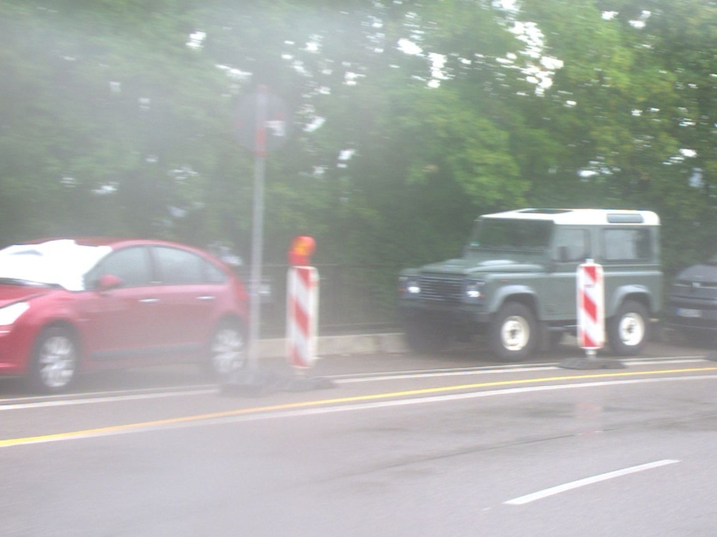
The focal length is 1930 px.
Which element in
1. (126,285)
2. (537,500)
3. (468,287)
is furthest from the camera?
(468,287)

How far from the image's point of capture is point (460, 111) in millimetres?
27012

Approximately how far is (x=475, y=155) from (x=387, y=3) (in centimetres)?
536

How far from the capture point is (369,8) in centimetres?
3102

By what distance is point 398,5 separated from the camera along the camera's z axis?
35.4 meters

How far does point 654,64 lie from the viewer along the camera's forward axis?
31555 mm

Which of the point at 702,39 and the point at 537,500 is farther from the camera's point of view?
the point at 702,39

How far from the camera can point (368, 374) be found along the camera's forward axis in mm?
22359

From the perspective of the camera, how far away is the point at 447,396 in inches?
777

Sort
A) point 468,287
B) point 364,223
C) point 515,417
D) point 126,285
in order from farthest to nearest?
point 364,223 → point 468,287 → point 126,285 → point 515,417

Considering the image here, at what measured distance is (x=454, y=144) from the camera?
27.1 m

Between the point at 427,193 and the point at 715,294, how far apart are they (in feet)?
16.2

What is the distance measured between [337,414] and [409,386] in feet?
10.8

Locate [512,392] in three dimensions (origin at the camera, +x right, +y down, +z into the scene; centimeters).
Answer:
(162, 130, 2028)

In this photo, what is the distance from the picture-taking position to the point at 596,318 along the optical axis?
23472 millimetres

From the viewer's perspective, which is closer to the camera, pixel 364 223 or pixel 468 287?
pixel 468 287

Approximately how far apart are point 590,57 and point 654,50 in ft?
4.44

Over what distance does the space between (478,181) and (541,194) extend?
6.48 feet

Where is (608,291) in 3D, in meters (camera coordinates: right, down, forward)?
(3.09, 0.29, 23.74)

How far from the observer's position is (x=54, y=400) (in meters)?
17.9

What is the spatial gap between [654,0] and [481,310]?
781 centimetres

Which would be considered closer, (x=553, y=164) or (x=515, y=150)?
(x=515, y=150)

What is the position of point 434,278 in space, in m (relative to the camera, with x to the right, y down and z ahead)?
(1.00, 0.14, 25.13)
